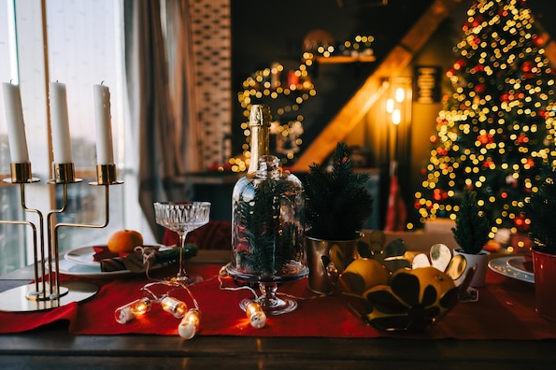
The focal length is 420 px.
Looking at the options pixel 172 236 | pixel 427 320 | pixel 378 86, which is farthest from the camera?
pixel 378 86

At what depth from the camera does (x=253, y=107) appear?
3.16 feet

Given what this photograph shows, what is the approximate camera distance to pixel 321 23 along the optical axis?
4582 millimetres

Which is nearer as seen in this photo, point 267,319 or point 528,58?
point 267,319

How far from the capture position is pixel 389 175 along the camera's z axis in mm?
4606

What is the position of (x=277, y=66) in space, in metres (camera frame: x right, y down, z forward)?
(-0.01, -1.26, 4.53)

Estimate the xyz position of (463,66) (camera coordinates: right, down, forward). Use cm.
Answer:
(173, -111, 399)

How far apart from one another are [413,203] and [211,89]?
98.7 inches

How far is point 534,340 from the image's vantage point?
0.72 m

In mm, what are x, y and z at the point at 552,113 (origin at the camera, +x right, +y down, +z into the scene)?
(2369, -616, 3683)

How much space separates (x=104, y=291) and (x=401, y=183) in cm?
408

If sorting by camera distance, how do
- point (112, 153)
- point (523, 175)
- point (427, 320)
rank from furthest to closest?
point (523, 175) → point (112, 153) → point (427, 320)

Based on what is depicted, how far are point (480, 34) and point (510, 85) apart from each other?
56 centimetres

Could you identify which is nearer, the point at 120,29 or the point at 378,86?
the point at 120,29

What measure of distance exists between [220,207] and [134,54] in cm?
154

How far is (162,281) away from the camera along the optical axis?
1.03 meters

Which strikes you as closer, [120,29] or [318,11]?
[120,29]

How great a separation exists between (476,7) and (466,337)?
402cm

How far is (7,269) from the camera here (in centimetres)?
212

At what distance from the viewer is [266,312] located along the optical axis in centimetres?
83

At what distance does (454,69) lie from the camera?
13.2 ft

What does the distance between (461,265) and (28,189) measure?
7.52 ft

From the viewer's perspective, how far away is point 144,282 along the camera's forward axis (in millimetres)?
1041
